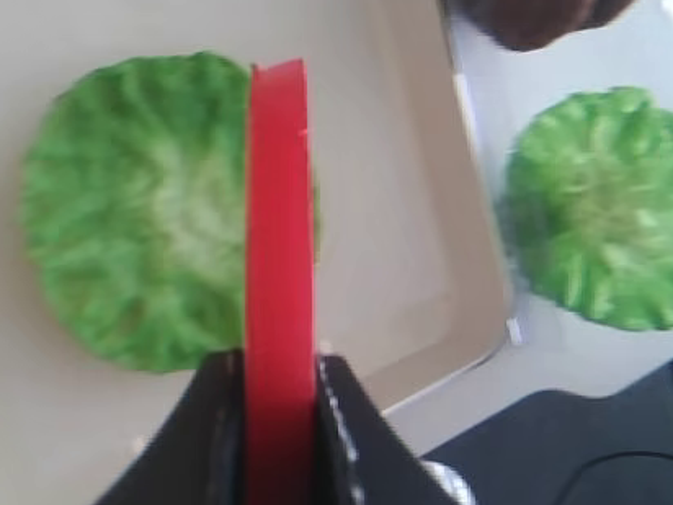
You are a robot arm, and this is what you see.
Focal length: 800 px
(1) At what distance from the camera does the spot at pixel [260, 267] appear?
Solution: It's roughly 3.9 inches from the lens.
(2) What's the range from the camera to the tomato slice at pixel [280, 337]?
Solution: The camera is 3.8 inches from the tomato slice at pixel [280, 337].
(3) nearer the camera? the spot at pixel [105, 476] or the spot at pixel [247, 409]
Solution: The spot at pixel [247, 409].
(4) Tell me the distance from the camera to the spot at pixel [36, 84].
Solution: Depth: 11.3 inches.
